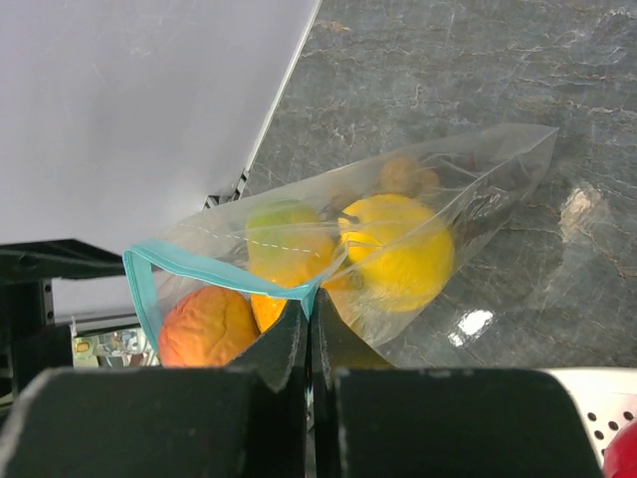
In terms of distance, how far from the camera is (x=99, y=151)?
0.537 metres

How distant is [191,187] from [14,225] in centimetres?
25.3

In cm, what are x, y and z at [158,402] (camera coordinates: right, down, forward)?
(-1.3, 1.3, 3.2)

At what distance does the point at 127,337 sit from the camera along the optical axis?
818mm

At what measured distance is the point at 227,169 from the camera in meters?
0.672

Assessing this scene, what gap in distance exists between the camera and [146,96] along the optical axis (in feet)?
1.704

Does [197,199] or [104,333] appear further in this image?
[104,333]

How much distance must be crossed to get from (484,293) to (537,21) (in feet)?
0.717

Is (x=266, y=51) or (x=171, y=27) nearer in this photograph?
(x=171, y=27)

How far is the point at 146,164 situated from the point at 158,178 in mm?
32

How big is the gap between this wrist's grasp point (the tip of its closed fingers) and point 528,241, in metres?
0.229

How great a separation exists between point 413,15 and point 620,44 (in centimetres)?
18.4

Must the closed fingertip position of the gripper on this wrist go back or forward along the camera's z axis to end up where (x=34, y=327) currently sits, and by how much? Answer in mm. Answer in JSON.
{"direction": "forward", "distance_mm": 118}

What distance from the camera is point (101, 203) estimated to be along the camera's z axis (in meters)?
0.591

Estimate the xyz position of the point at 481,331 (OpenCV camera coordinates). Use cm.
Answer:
(14.1, 7.8, 33.2)

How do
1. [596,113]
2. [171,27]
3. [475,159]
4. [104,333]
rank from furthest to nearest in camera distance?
[104,333] > [171,27] > [475,159] > [596,113]

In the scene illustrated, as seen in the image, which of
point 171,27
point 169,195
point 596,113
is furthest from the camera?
point 169,195

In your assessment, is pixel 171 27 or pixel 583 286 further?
pixel 171 27

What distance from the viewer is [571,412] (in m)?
0.031

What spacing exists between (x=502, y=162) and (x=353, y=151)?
167 millimetres

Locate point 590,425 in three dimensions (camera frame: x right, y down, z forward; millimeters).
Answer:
(192, 130, 270)

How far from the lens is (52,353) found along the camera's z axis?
278 mm

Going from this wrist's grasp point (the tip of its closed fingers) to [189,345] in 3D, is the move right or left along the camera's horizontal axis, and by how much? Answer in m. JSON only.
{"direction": "left", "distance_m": 0.068}

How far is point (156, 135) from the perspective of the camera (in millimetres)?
565

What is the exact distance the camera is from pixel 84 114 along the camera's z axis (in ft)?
1.619

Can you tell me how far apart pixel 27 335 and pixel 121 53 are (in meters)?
0.362

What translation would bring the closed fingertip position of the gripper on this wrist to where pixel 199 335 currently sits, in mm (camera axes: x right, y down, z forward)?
(-63, 32, 65)
